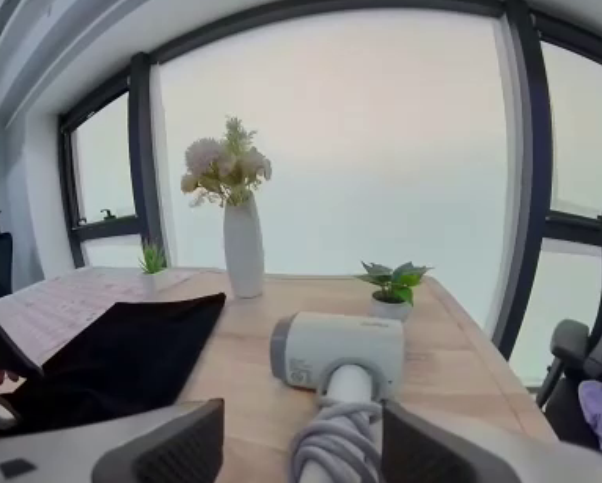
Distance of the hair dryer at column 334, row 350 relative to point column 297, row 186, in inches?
~34.1 inches.

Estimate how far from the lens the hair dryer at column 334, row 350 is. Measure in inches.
~6.9 inches.

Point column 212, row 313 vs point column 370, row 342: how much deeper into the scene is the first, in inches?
~7.6 inches.

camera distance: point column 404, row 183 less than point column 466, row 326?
Nope.

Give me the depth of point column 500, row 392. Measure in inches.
~6.5 inches.

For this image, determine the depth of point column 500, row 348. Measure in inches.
~29.5 inches.

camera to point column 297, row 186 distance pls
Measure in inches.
~38.6 inches.

